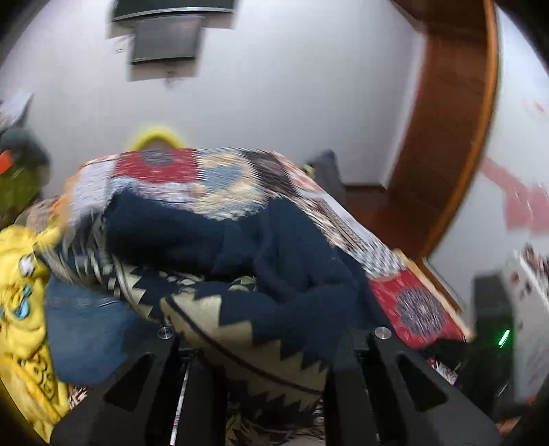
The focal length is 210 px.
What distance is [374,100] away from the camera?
1.450 metres

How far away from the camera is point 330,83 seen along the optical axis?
4.103 ft

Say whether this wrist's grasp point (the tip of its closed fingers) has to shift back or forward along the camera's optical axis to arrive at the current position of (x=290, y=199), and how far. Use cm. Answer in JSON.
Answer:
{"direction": "forward", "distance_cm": 44.6}

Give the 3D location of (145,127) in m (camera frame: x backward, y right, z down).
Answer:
(-1.000, -0.770, -0.565)

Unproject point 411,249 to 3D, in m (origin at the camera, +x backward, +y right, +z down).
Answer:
(-1.391, 1.072, 0.218)

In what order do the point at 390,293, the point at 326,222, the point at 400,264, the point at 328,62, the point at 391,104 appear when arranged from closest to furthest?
1. the point at 390,293
2. the point at 400,264
3. the point at 326,222
4. the point at 328,62
5. the point at 391,104

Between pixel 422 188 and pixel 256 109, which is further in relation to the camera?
pixel 422 188

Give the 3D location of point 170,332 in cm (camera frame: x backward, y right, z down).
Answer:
(-7.1, -4.4, 4.6)

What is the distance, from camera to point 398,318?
27.2cm

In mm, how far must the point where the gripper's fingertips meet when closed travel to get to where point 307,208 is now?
455

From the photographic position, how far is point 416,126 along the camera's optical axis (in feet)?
5.045

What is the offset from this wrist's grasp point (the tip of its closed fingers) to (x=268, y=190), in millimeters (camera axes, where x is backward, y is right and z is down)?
(-413, -16, -116)

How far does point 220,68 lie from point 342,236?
1148mm

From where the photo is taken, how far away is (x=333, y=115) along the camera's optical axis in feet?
4.665

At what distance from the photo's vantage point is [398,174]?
6.103 ft

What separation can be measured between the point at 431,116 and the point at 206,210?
2.048 m

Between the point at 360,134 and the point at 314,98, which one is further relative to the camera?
the point at 360,134

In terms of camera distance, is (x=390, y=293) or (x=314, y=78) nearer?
(x=390, y=293)

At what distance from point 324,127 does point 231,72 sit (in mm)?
801

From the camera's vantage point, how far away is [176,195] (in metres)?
0.483

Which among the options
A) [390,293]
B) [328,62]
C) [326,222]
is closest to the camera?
[390,293]

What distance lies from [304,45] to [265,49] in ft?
0.916

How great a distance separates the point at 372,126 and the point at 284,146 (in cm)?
87.0

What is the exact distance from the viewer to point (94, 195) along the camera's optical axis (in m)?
0.343

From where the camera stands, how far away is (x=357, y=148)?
1.696 meters

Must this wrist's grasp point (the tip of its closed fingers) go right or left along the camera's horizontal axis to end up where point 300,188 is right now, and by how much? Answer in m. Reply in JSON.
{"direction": "right", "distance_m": 0.081}

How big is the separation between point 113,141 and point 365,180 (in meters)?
2.181
